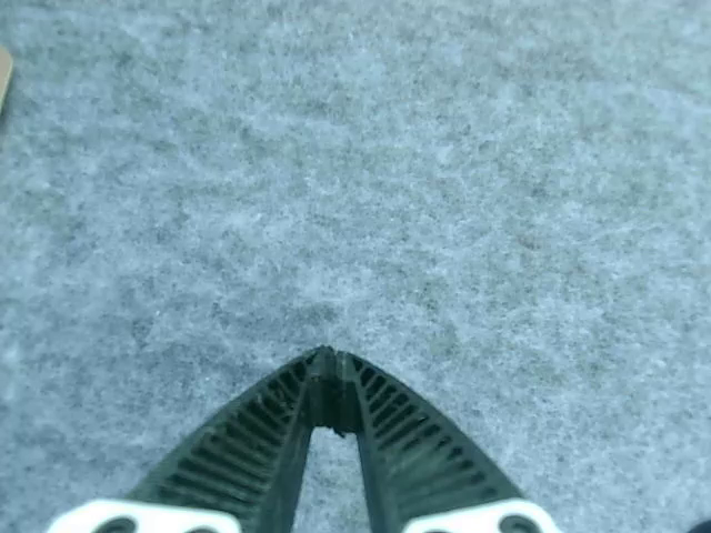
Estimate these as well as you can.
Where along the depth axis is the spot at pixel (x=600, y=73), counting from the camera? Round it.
Approx. 16 centimetres.
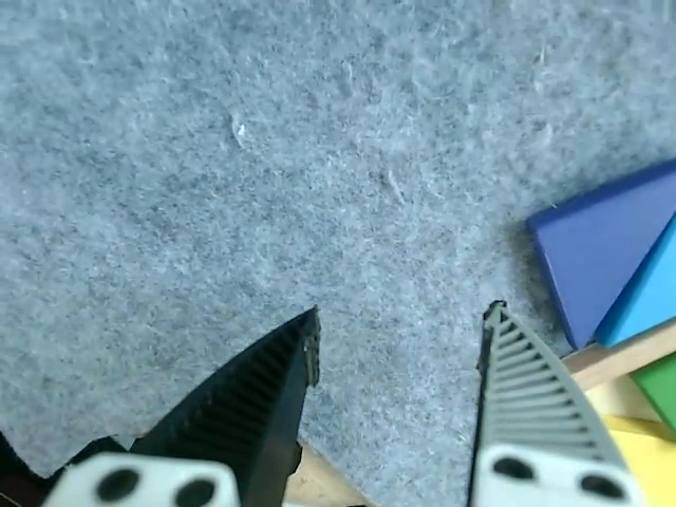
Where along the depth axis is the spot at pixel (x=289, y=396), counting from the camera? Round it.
Approx. 11 centimetres.
